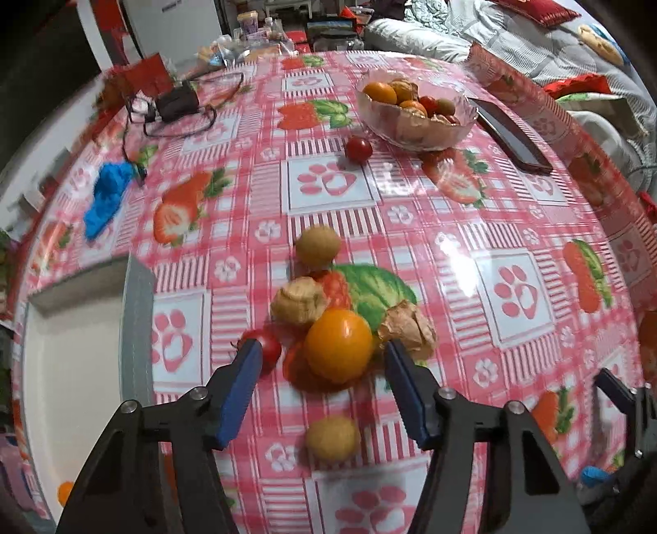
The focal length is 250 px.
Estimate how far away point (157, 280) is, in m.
0.167
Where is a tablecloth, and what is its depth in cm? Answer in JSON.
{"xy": [513, 230], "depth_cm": 16.8}
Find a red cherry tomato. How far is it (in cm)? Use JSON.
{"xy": [267, 347], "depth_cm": 12.6}
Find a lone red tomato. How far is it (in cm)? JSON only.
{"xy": [358, 149], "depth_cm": 19.0}
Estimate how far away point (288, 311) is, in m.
0.130
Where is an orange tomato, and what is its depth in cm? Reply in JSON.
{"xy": [339, 349], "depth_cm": 11.3}
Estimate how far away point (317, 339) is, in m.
0.116
